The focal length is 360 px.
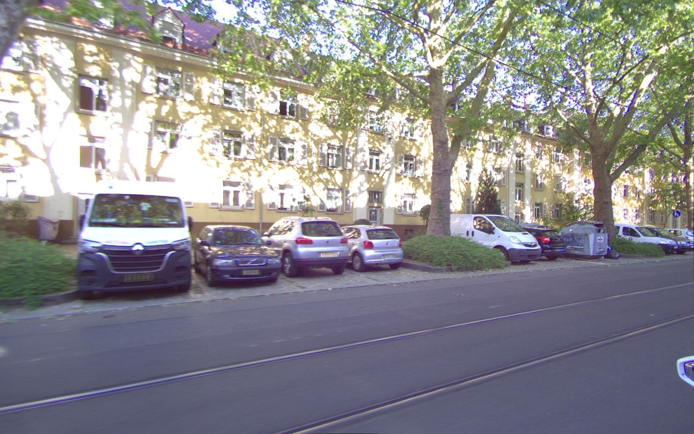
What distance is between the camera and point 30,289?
6.36 meters

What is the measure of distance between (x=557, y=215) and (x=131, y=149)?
39963mm

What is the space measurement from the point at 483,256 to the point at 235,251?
333 inches

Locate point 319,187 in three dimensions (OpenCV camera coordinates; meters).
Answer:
(-2.04, -2.09, 24.24)

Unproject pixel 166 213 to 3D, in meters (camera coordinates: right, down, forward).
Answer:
(-4.57, -0.14, 8.86)

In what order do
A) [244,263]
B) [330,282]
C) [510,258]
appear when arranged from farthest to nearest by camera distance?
[510,258] > [330,282] > [244,263]

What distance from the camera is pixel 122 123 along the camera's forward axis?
18422mm

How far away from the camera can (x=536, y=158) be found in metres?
36.9

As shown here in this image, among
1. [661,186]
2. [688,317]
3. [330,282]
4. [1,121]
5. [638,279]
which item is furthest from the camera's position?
[661,186]

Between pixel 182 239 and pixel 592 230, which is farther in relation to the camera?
pixel 592 230

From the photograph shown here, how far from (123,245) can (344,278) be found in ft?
16.8

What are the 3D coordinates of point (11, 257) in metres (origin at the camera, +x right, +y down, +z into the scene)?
(-6.22, 0.67, 6.55)

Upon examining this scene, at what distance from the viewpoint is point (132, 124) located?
1874cm

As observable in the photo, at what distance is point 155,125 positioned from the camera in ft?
63.9

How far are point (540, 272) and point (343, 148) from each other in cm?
1651

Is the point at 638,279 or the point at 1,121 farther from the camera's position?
the point at 1,121

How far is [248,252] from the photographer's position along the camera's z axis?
8.22m

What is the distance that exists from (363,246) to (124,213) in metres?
6.53

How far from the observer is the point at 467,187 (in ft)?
104

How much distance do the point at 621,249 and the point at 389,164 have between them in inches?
596

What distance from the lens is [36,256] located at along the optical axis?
6914 millimetres

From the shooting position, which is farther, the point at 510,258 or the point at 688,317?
the point at 510,258

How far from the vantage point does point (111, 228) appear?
6908 millimetres
